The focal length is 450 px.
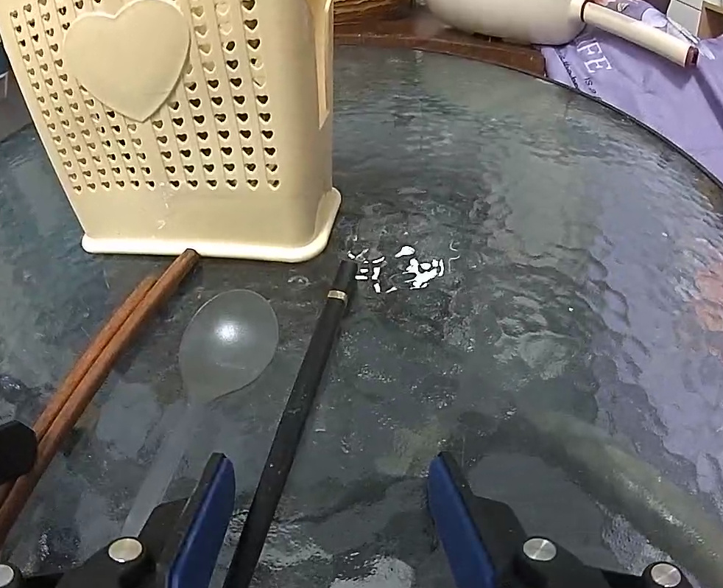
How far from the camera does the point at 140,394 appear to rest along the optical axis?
0.147m

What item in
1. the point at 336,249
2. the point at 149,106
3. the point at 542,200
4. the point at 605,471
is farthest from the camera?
the point at 542,200

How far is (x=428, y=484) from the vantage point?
11.7 cm

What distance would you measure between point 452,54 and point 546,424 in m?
0.523

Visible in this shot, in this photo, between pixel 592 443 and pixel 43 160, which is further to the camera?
pixel 43 160

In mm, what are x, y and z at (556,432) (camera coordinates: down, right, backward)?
(45, 67, -138)

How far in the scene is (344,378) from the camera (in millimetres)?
153

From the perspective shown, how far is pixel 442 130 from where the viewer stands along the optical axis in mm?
315

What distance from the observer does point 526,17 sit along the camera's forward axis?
1.782ft

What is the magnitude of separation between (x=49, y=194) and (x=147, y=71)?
0.198 m

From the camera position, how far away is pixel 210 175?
0.173 meters

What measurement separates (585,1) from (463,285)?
2.013 ft

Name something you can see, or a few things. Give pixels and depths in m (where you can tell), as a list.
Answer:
- clear spoon (226, 347)
- black chopstick (300, 400): 0.145 m

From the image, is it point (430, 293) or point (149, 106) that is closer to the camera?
point (149, 106)

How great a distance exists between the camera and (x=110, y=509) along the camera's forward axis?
0.113 m

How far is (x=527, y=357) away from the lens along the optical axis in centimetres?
16.1

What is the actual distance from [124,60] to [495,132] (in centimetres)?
26.5

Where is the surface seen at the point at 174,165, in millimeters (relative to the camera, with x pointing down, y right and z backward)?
(-54, -75, -170)
